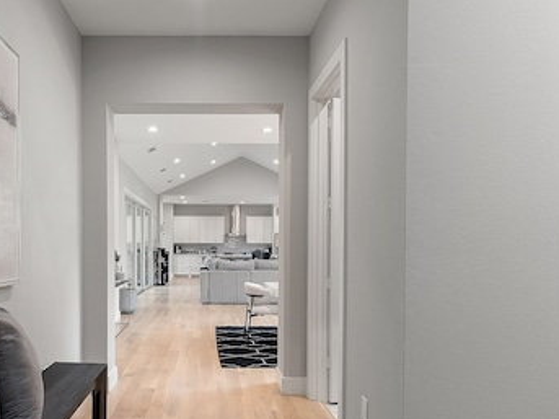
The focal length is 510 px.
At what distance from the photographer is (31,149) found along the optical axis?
2.53 metres

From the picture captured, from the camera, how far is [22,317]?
2.33m

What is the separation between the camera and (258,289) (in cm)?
610

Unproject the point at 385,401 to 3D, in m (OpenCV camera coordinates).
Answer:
(0.43, 0.80, 2.11)

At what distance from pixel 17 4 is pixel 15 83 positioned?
445 mm

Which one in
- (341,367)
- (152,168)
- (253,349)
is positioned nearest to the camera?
(341,367)

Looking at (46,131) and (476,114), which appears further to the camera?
(46,131)

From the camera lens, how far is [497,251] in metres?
2.03

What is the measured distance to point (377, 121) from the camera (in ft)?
7.63

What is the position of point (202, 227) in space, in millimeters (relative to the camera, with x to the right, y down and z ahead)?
(-2691, 639, 17233)

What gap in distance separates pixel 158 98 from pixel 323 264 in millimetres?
1681

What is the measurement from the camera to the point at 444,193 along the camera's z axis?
201cm

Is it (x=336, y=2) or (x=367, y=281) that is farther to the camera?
(x=336, y=2)

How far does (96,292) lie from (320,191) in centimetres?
177

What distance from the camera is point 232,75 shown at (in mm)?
3760

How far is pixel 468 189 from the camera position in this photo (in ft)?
6.66

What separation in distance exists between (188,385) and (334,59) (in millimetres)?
2547

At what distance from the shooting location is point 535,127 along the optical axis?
6.82ft

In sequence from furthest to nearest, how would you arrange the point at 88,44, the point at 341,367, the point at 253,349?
the point at 253,349
the point at 88,44
the point at 341,367

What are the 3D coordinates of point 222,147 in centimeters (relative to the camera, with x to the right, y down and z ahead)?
(-137, -141, 1179)

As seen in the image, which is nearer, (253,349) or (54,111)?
(54,111)

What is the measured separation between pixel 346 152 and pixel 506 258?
998mm

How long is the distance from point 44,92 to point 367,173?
1.84 m
